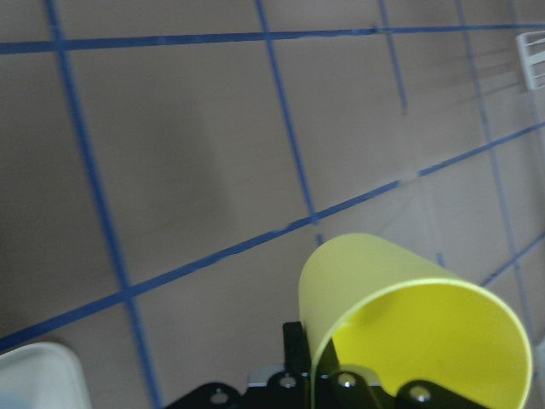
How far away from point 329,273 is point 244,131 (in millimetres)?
334

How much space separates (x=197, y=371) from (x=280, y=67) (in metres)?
0.372

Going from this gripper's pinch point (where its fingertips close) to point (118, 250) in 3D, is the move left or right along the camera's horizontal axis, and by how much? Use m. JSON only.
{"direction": "left", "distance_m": 0.160}

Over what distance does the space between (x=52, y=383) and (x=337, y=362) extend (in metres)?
0.301

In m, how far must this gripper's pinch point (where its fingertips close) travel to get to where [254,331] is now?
0.300

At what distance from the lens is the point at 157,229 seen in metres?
0.396

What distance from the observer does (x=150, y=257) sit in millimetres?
389

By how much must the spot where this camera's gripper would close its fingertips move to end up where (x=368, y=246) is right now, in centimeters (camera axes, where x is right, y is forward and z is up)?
(2.8, 0.9, 4.0)

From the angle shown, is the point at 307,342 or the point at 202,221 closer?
the point at 307,342

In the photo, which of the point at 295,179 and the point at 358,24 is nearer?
the point at 295,179

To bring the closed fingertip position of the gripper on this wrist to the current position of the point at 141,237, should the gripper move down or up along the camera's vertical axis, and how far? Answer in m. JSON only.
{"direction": "up", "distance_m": 0.027}

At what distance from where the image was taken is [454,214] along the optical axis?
2.297ft

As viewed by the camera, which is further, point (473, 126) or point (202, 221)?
point (473, 126)

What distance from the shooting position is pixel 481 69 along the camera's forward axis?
811mm

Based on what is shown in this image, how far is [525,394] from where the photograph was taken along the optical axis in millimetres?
135

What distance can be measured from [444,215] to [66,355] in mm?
595

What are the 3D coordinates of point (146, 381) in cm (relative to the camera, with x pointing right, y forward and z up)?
(-12.2, 37.5, -16.6)

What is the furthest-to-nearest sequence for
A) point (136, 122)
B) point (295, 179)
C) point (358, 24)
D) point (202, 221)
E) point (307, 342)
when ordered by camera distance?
1. point (358, 24)
2. point (295, 179)
3. point (202, 221)
4. point (136, 122)
5. point (307, 342)

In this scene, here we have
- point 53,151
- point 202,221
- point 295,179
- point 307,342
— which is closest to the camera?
point 307,342

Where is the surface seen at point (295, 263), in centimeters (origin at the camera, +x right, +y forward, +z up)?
(2.5, 48.9, -7.1)

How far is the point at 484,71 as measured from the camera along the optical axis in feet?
2.680

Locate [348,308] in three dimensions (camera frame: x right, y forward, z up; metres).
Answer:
(0.023, 0.124, -0.032)

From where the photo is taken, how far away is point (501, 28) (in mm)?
882

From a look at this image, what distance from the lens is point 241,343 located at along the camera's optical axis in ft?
1.430

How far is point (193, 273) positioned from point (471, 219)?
55.1cm

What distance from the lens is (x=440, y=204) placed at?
679 millimetres

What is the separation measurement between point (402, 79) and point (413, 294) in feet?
1.791
